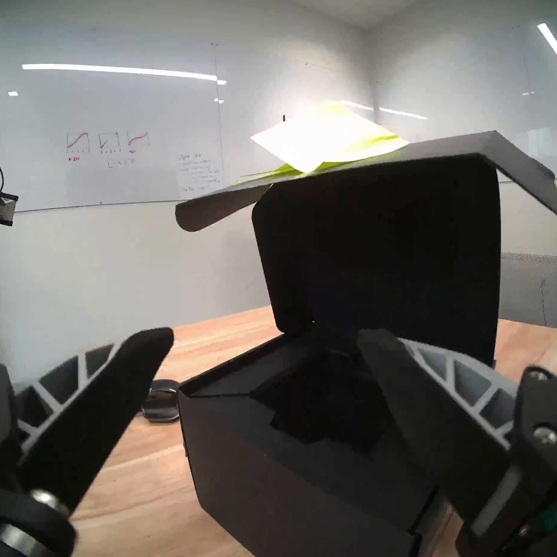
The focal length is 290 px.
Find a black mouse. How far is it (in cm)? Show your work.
Pixel: (160, 398)
Opposite edges: (159, 379), (160, 423)
Span in the image = √((160 − 159)² + (423 − 379)²) = 44 px
True span ≈ 6.8 cm
Distance = focal length × true span ÷ span in the image = 290 × 6.8 ÷ 44 = 44.8 cm
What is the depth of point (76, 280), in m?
1.777
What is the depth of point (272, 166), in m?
2.419
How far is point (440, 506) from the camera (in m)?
0.118
